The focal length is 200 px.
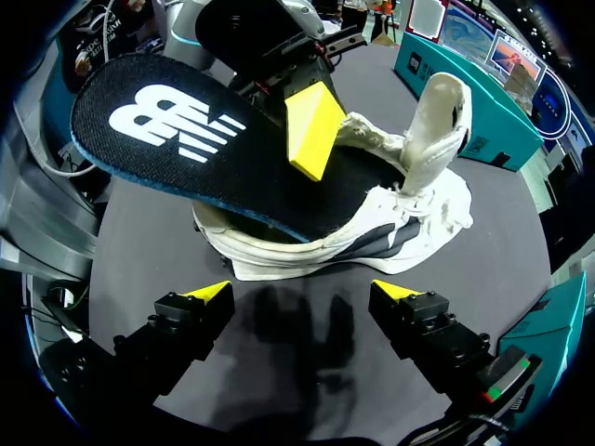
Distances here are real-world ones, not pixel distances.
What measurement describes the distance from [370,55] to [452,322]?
745 millimetres

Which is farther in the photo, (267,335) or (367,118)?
(367,118)

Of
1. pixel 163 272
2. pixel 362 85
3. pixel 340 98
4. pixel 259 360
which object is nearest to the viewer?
pixel 259 360

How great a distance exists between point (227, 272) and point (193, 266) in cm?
4.1

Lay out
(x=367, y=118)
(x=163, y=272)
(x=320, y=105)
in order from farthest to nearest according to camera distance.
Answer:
(x=367, y=118) > (x=163, y=272) > (x=320, y=105)

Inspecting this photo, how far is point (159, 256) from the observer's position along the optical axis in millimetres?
188

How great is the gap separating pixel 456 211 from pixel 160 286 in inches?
12.62

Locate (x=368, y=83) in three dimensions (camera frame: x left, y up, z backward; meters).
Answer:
(-0.154, 0.301, -0.365)

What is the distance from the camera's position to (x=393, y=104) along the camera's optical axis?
1.068 ft

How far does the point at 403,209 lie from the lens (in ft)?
0.382

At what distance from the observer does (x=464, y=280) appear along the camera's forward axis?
17.6 centimetres

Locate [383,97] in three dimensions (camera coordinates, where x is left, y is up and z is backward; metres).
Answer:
(-0.171, 0.245, -0.337)

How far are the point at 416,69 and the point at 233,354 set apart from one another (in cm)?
61.8

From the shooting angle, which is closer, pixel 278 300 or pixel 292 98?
pixel 292 98

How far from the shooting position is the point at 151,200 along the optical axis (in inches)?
8.76

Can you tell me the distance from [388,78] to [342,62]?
0.134 metres

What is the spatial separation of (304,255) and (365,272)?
0.103m

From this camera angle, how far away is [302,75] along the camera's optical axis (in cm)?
9.4

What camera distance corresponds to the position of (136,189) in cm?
23.1

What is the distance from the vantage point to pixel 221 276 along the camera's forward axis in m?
0.183

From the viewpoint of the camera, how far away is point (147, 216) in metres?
0.211

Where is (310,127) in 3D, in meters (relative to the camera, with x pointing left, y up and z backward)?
(-0.004, 0.036, -0.078)

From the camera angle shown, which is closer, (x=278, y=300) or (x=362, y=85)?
(x=278, y=300)
